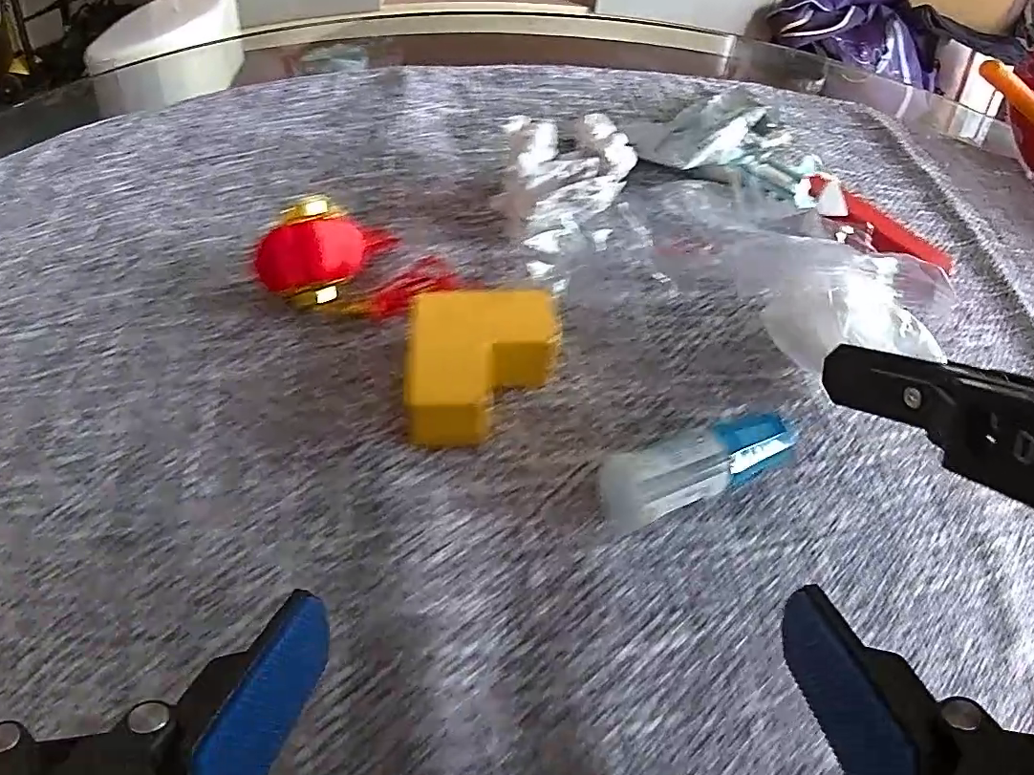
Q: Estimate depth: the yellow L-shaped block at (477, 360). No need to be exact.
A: 0.15 m
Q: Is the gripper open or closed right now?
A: The gripper is open, with its two fingers wide apart.
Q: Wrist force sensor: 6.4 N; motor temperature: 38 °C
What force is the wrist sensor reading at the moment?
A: The wrist force sensor is reading 6.4 N.
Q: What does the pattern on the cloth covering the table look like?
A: Mottled grey, with fine streaks
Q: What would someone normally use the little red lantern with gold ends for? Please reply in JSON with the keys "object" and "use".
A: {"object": "red lantern ornament", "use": "hanging up as a festive decoration"}
